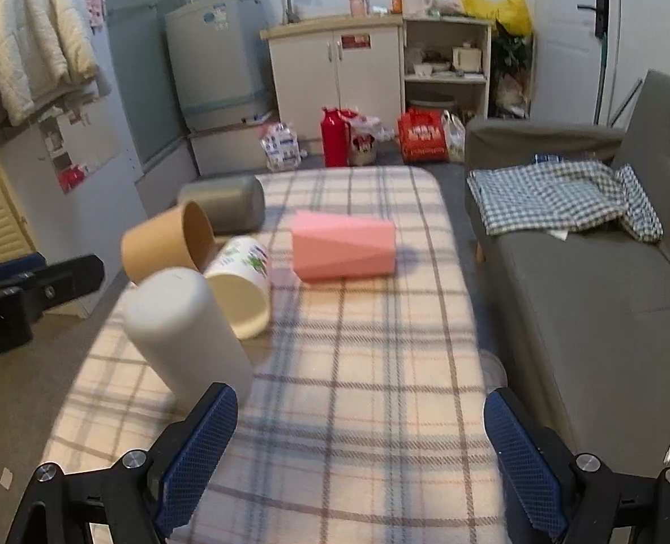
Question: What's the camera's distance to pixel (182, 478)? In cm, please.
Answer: 7.0 cm

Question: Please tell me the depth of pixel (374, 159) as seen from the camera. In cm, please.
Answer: 182.2 cm

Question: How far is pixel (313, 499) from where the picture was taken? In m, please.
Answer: 0.195 m

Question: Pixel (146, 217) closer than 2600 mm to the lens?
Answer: Yes

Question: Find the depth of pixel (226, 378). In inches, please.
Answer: 9.5 in

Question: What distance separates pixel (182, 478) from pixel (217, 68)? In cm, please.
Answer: 205.5 cm

